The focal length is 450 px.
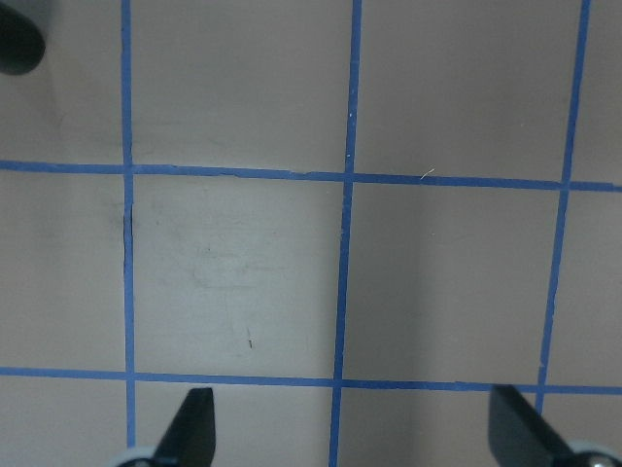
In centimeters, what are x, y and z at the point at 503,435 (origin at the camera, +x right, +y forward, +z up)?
(5.6, 13.4, -6.1)

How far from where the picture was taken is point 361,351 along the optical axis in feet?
1.71

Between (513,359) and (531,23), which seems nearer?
(531,23)

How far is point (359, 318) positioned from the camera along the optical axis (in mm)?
514

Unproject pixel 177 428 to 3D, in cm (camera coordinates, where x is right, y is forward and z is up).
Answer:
(-3.7, 11.9, -5.2)

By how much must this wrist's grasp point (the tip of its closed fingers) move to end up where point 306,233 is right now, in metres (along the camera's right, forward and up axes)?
(-0.021, 0.341, 0.058)

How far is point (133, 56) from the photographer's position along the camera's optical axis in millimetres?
474

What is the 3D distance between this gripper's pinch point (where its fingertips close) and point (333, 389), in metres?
0.39

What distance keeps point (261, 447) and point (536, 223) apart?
0.41 m

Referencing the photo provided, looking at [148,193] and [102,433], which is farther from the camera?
[102,433]

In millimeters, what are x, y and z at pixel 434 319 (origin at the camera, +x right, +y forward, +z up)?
(137, 516, -99)

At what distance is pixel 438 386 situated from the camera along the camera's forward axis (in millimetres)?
526

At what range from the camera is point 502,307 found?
1.690ft

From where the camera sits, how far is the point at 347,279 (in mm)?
509

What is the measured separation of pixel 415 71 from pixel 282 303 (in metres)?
0.29

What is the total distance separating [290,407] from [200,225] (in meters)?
0.24

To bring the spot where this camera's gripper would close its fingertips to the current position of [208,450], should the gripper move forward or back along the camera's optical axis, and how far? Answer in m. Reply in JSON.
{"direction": "back", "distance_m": 0.023}

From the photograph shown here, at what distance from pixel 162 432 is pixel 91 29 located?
456 millimetres

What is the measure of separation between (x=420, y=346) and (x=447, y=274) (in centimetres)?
8.9

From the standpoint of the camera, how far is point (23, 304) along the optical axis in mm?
507

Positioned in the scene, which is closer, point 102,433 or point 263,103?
point 263,103

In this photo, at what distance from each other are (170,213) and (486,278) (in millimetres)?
362

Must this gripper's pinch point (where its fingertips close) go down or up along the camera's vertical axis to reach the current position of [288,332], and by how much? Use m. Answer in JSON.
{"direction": "down", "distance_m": 0.055}

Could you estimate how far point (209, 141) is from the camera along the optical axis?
48.7 cm

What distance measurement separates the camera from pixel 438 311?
51.4 cm
